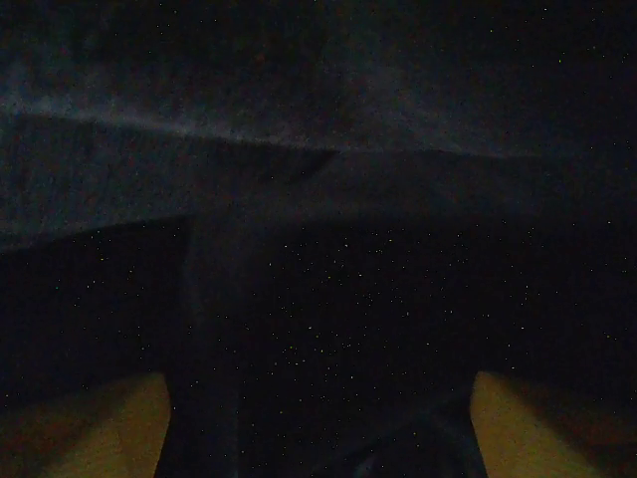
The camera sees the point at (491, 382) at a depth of eight centimetres.
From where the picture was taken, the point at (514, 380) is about eight centimetres away.
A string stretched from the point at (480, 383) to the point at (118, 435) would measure eight centimetres.
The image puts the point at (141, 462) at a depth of eight centimetres.
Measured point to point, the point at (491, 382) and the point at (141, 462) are eight centimetres apart.
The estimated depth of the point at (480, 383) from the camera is nine centimetres.
